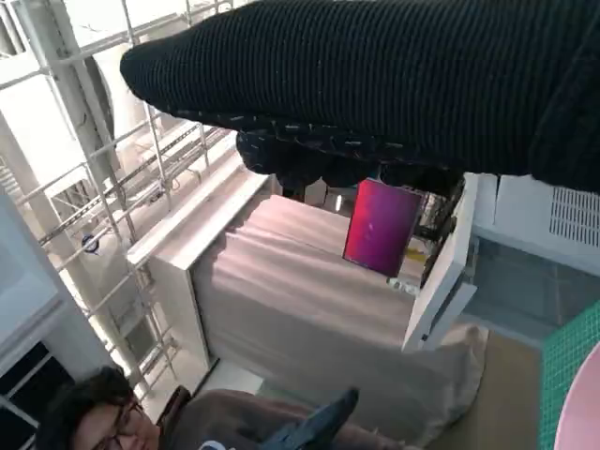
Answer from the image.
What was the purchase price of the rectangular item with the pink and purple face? The photo cannot show that.
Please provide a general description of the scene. The view is tilted and shows an indoor space with a white barred grille on the left and a pale, draped fabric in the middle. A person wearing glasses and a dark top is partly visible at the lower left, and dark ribbed material spans the top. A rectangular item with a vivid pink and purple face is near the centre, while green and pink objects appear at the right edge.
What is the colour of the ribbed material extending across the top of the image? The ribbed material is black.
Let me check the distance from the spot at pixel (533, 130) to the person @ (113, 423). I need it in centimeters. 92.2 cm
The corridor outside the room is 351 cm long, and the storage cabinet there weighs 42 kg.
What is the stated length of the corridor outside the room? 351 cm
